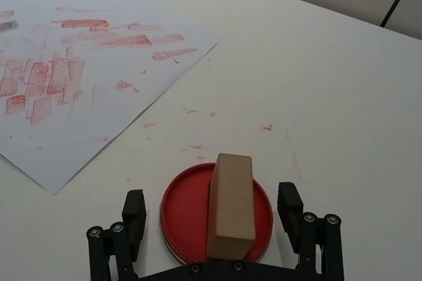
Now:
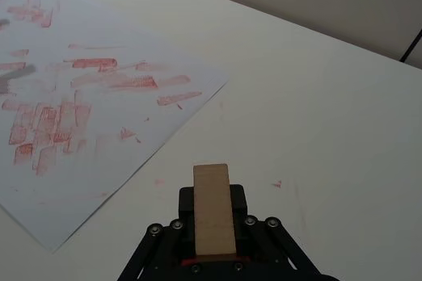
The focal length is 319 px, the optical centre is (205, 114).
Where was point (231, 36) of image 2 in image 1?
[221, 2]
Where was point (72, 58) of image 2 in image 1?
[61, 19]
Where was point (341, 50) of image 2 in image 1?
[328, 15]
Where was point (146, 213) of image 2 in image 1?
[150, 155]
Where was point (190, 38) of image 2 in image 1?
[180, 3]
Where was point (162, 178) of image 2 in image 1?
[164, 123]
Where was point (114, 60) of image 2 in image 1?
[105, 22]
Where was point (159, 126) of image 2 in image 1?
[156, 78]
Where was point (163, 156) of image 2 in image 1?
[163, 104]
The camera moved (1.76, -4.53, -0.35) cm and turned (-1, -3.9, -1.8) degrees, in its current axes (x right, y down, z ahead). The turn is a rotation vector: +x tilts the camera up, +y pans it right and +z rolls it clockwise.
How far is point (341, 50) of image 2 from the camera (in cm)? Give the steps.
Same point in image 1: (328, 15)
Lens distortion: small
Corrected for the turn = (328, 15) rotated by (1, 3.9, 1.8) degrees = (358, 10)
Disparity in y = 10 - 50 = -40 px
Pixels from centre = 10 - 114 = -104 px
Depth = (focal length * move down - pixels from centre * move ahead) / disparity = (319 * (-4.53) - (-104) * (-0.35)) / (-40) = (-1445.07 - 36.4) / (-40) = -1481.47 / (-40) = 37.0 cm
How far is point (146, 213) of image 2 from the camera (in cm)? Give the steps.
Same point in image 1: (150, 155)
Lens distortion: small
Corrected for the turn = (150, 155) rotated by (1, 3.9, 1.8) degrees = (171, 148)
Disparity in y = 148 - 213 = -65 px
Pixels from centre = 148 - 114 = 34 px
Depth = (focal length * move down - pixels from centre * move ahead) / disparity = (319 * (-4.53) - 34 * (-0.35)) / (-65) = (-1445.07 - (-11.9)) / (-65) = -1433.17 / (-65) = 22.0 cm
